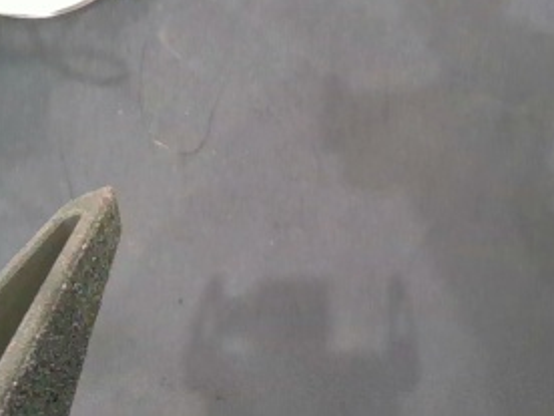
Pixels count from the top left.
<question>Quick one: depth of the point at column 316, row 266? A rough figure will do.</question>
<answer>38 cm</answer>
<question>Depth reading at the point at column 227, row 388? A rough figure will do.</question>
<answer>37 cm</answer>
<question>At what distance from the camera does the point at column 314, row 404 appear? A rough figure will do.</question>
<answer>37 cm</answer>
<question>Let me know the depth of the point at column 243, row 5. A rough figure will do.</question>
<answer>39 cm</answer>
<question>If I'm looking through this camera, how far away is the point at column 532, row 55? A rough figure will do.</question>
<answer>38 cm</answer>
